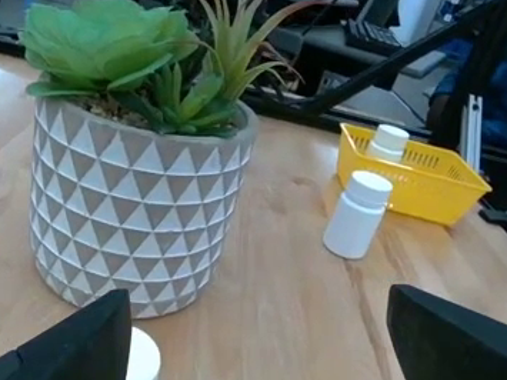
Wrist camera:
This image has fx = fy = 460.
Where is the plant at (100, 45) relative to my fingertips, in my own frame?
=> 6.7 cm left / 5.9 cm up / 14.7 cm forward
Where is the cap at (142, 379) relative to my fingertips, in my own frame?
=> 3.7 cm left / 5.9 cm down / 4.5 cm forward
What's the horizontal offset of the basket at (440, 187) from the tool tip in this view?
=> 22.7 cm right
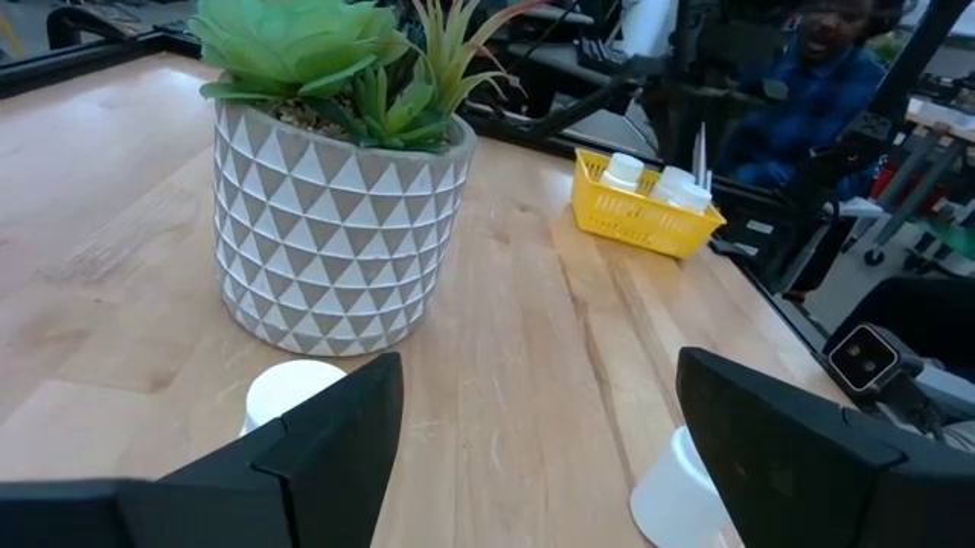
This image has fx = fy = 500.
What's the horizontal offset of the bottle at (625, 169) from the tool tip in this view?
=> 12.8 cm right
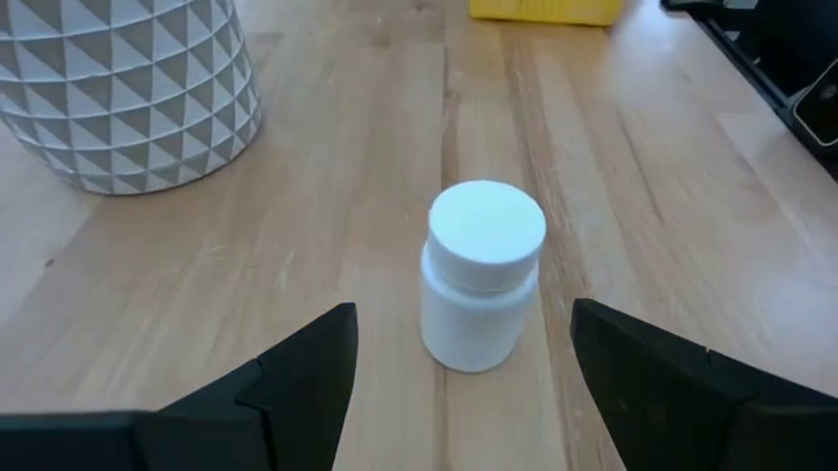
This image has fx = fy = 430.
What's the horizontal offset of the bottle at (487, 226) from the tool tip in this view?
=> 1.0 cm right
